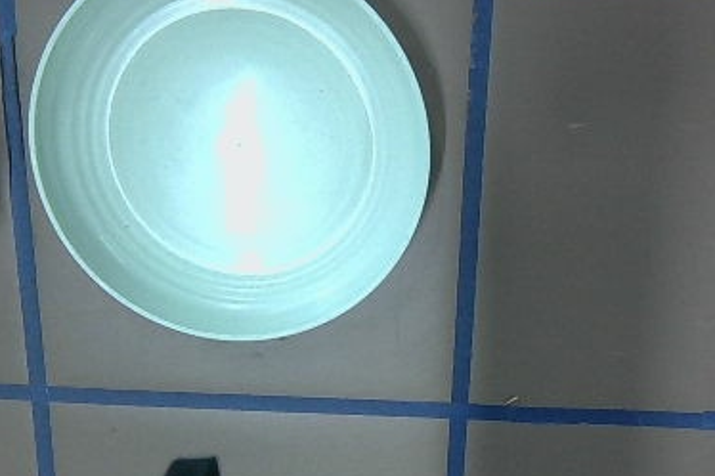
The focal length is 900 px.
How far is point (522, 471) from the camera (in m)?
0.514
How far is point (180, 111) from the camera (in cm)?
45.0
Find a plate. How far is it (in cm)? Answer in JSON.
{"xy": [228, 132], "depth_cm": 45.3}
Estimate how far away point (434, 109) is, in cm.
45.3
